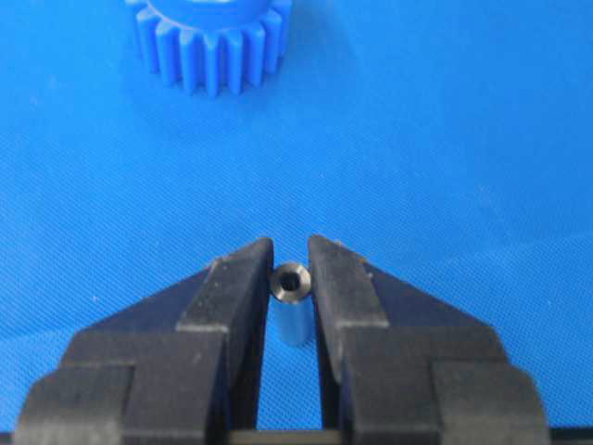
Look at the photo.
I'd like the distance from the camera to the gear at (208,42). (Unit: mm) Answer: roughly 222 millimeters
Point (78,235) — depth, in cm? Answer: roughly 21.5 centimeters
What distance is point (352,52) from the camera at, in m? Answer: roughly 0.265 meters
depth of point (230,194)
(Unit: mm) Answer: roughly 228 millimeters
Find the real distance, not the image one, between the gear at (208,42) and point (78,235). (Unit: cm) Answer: roughly 8.5 centimeters
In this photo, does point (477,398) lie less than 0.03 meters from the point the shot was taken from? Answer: no
